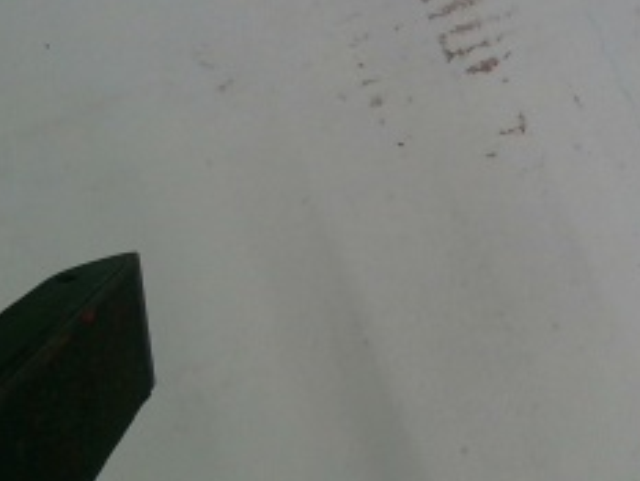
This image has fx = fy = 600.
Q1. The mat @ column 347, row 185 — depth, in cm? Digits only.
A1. 26.1

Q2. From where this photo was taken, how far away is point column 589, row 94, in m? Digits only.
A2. 0.271

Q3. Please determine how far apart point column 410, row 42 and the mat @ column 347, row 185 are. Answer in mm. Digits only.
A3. 76

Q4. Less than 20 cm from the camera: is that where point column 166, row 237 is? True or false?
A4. False

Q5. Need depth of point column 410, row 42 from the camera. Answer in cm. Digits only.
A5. 27.6

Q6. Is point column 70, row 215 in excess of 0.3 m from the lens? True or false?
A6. False

